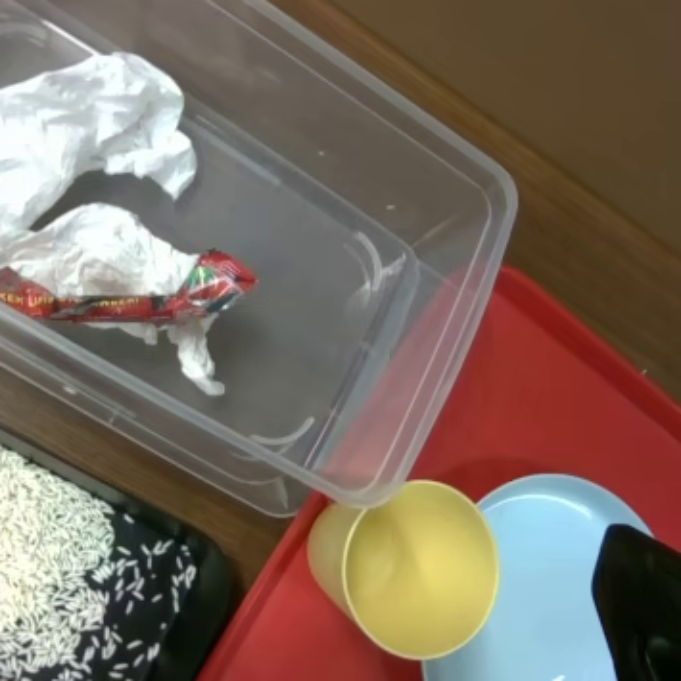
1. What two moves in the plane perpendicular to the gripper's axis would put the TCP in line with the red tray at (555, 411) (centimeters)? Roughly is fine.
17 centimeters right, 16 centimeters down.
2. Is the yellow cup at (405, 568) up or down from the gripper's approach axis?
Down.
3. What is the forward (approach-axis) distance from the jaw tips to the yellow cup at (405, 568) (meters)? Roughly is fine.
About 0.16 meters.
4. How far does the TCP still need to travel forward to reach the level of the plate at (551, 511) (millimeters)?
About 236 millimeters.
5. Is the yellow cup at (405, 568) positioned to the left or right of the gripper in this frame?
Right.
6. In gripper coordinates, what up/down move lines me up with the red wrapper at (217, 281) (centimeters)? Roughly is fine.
4 centimeters down.
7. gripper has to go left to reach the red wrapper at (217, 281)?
Yep.
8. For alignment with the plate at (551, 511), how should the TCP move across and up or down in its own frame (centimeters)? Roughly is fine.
16 centimeters right, 20 centimeters down.
